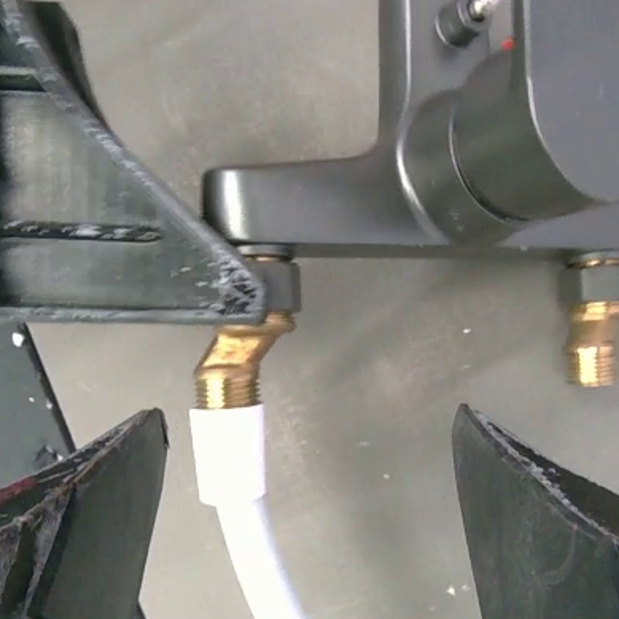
[request] What length does the brass inlet @ (592, 319) have in inches? Digits only.
[reply] 1.3
[request] Can you tell me which is farther away, the brass inlet @ (592, 319) or the white hose @ (228, 441)?
[reply] brass inlet
[request] What gripper opening do I need for the brass inlet @ (592, 319) in inches? Digits only.
[reply] 0.7
[request] How far apart are the white hose @ (228, 441) and the brass inlet @ (592, 319) in real space, point to point in inches? Digits only.
[reply] 6.0
